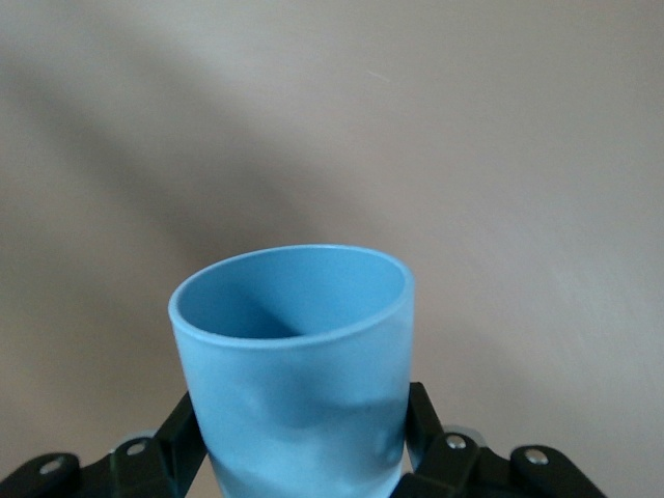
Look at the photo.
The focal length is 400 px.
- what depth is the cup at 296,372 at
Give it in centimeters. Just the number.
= 10.3
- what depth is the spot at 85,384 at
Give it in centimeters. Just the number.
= 39.8
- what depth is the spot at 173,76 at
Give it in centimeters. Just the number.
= 34.7
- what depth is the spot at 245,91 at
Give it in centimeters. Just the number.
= 33.9
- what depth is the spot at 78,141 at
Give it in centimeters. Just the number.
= 36.8
